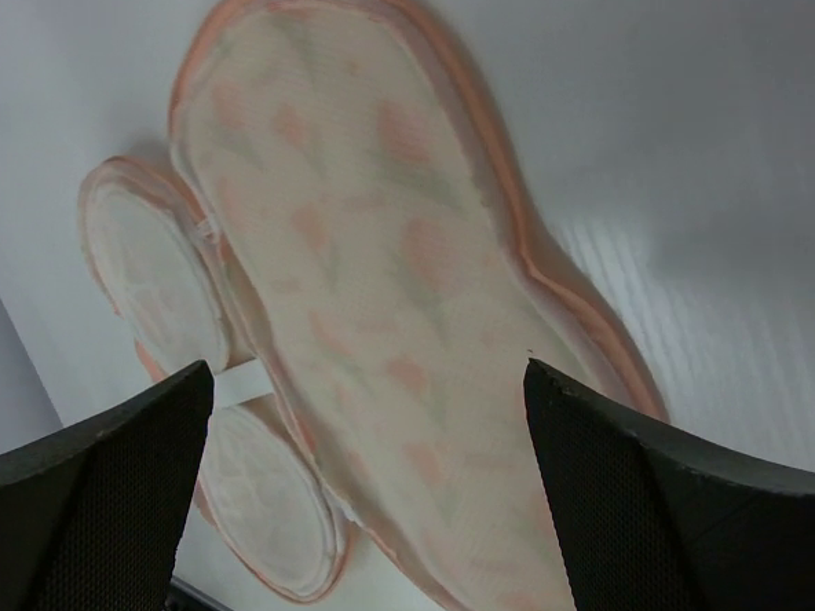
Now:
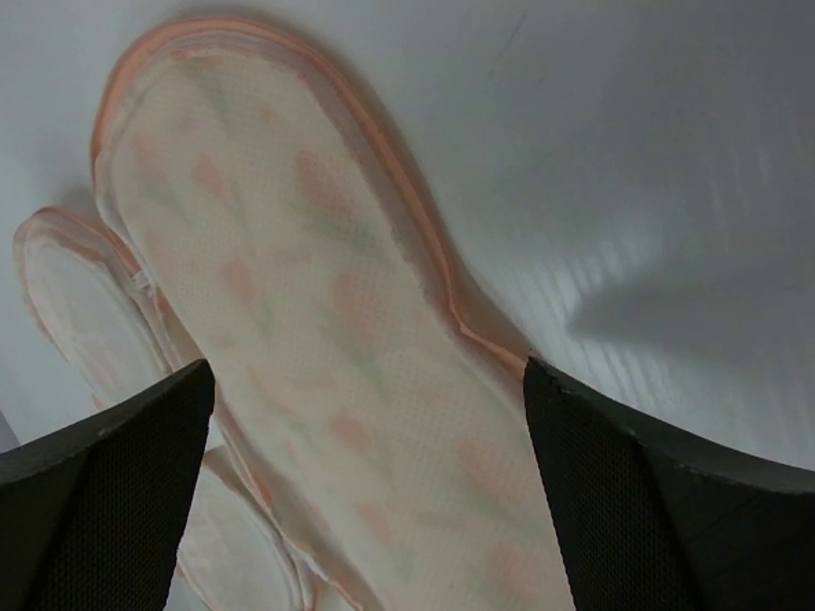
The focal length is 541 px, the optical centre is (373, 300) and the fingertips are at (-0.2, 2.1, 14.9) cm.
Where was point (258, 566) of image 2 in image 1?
[291, 514]
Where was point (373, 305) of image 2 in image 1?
[443, 251]
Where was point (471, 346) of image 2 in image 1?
[539, 288]
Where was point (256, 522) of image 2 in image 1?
[297, 468]
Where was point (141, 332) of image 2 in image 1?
[200, 278]
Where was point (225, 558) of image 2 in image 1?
[256, 509]
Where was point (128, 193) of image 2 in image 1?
[203, 142]
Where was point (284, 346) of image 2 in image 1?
[348, 290]
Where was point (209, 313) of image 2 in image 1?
[275, 258]
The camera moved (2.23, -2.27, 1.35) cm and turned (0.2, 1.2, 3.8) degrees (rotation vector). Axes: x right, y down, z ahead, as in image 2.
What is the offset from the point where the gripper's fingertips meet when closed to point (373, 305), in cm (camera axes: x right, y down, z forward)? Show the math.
Same point in image 1: (443, 251)
Lens distortion: small
With the camera's turn undone = (443, 251) rotated by (-0.2, -1.2, -3.8) degrees = (428, 249)
Parallax in y = 249 - 305 = -56 px
Pixels from centre = 249 - 300 = -51 px
Depth = (focal length × move down - pixels from centre × move ahead) / parallax = (541 × (-2.27) - (-51) × 1.35) / (-56) = (-1228.07 - (-68.85)) / (-56) = -1159.22 / (-56) = 20.7 cm
Right of the camera = (x - centre x) × depth / focal length = (373 - 373) × 20.7 / 541 = 0.0 cm
Down from the camera = (y - centre y) × depth / focal length = (305 - 300) × 20.7 / 541 = 0.2 cm
From the fingertips = (right, down, depth) - fingertips = (0.0, 0.2, 20.7) - (-0.2, 2.1, 14.9) = (0.2, -1.9, 5.8) cm
Between the fingers? no
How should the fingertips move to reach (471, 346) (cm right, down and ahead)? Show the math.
Same point in image 1: (539, 288)
Lens distortion: small
With the camera's turn undone = (539, 288) rotated by (-0.2, -1.2, -3.8) degrees = (526, 279)
Parallax in y = 279 - 346 = -67 px
Pixels from centre = 279 - 300 = -21 px
Depth = (focal length × move down - pixels from centre × move ahead) / parallax = (541 × (-2.27) - (-21) × 1.35) / (-67) = (-1228.07 - (-28.35)) / (-67) = -1199.72 / (-67) = 17.9 cm
Right of the camera = (x - centre x) × depth / focal length = (471 - 373) × 17.9 / 541 = 3.2 cm
Down from the camera = (y - centre y) × depth / focal length = (346 - 300) × 17.9 / 541 = 1.5 cm
From the fingertips = (right, down, depth) - fingertips = (3.2, 1.5, 17.9) - (-0.2, 2.1, 14.9) = (3.4, -0.6, 3.0) cm
Between the fingers? no
